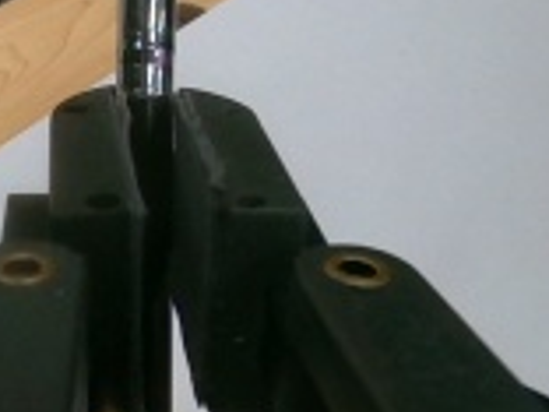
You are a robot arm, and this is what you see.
1. Which sits further from the lens, the spot at pixel (367, 96) or the spot at pixel (114, 248)? Tell me briefly.
I think the spot at pixel (367, 96).
2. what's the real distance the spot at pixel (438, 350) to the spot at pixel (392, 209)
Tell me briefly.
approx 27.2 centimetres
3. 80 centimetres: is the spot at pixel (487, 174) farther than that from the camera? Reply YES or NO.
NO
4. Nearer to camera: the spot at pixel (385, 181), or the spot at pixel (167, 100)? Tell me briefly.
The spot at pixel (167, 100) is closer.
5. How far are the spot at pixel (114, 248) and the spot at pixel (167, 100) from each other? Tell me briefly.
Looks like 3.9 centimetres.
6. Please determine whether the spot at pixel (392, 209) is closer to the camera than the spot at pixel (438, 350). Reply YES or NO.
NO
